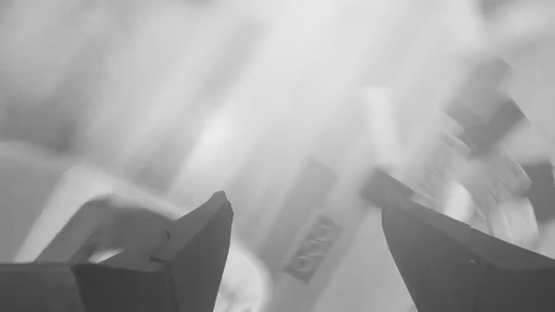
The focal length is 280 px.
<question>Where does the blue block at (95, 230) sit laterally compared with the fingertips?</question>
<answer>Left: 14 centimetres</answer>
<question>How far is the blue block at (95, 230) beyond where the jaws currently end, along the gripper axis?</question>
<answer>Roughly 8 centimetres</answer>
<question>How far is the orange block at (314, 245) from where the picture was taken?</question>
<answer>Roughly 25 centimetres</answer>
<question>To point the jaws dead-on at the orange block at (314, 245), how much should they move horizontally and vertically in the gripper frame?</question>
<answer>Right: 2 centimetres, then down: 10 centimetres</answer>
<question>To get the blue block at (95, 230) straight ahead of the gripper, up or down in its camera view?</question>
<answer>Down</answer>
